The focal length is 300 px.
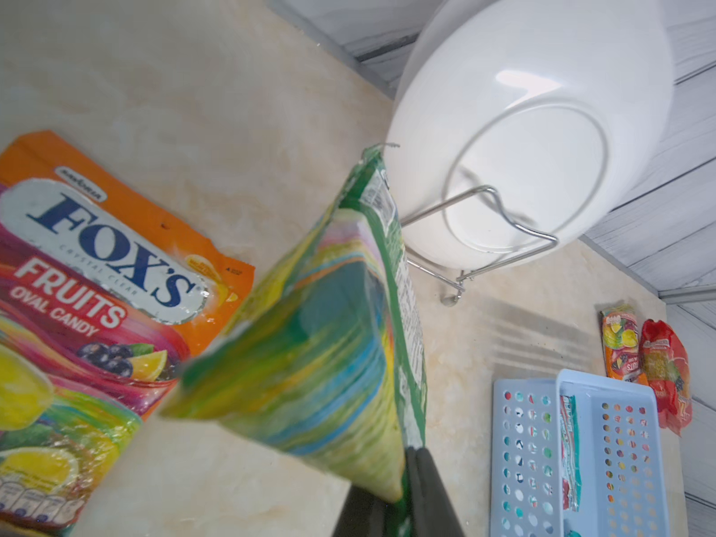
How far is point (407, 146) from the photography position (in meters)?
0.19

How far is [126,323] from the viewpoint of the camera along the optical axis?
176 mm

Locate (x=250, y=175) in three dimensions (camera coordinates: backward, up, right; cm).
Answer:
(-24.7, 6.7, -8.2)

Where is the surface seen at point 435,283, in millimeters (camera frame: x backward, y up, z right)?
(-315, -16, 84)

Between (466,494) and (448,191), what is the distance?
278mm

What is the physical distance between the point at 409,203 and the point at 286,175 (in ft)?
0.36

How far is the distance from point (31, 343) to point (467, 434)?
0.33 m

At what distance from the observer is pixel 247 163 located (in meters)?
0.25

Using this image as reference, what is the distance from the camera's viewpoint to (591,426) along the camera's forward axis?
0.40 meters

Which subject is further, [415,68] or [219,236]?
[219,236]

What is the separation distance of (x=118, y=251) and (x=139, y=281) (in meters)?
0.02

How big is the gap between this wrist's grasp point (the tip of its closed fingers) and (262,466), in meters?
0.16

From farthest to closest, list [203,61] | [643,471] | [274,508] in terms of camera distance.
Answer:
[643,471]
[203,61]
[274,508]

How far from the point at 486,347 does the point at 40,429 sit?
0.35 meters

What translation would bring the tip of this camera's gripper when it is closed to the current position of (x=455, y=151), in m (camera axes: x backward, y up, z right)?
(-0.091, 0.122, 0.051)

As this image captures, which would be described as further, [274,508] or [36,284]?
[274,508]

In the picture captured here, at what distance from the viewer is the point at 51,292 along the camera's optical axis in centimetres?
16.2

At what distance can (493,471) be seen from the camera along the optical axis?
11.71 inches

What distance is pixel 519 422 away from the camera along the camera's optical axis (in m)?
0.28

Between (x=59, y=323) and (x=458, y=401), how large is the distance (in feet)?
1.00

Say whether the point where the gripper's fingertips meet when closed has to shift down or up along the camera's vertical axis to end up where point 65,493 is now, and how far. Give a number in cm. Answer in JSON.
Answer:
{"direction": "down", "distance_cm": 4.6}

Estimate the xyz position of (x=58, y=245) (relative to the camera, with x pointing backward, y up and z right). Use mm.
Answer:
(-168, 11, -149)

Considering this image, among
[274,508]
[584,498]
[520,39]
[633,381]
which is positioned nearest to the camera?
[520,39]

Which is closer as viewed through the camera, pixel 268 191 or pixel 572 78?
pixel 572 78

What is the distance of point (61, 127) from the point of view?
0.20 meters

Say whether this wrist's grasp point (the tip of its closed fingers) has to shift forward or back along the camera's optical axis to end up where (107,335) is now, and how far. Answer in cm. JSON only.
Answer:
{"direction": "forward", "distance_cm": 7.8}

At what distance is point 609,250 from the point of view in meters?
0.54
